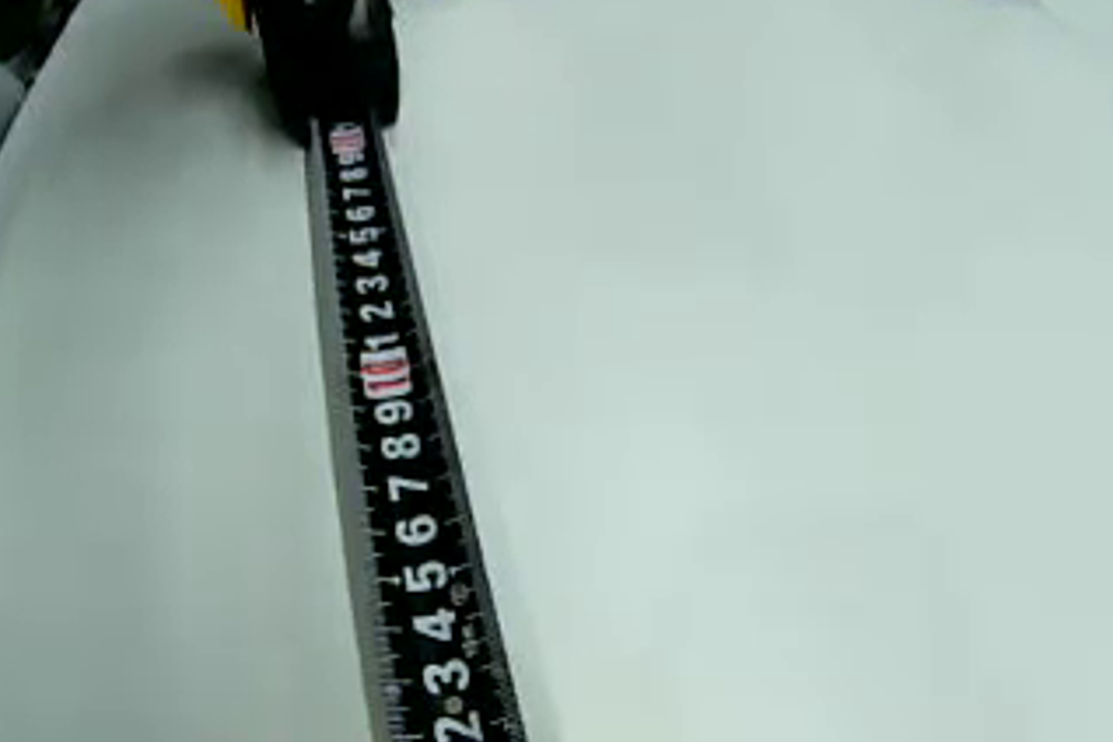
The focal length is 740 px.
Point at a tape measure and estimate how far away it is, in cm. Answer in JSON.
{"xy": [439, 666], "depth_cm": 13.1}
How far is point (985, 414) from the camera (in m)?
0.165
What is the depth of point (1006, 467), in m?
0.156
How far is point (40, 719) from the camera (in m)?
0.136
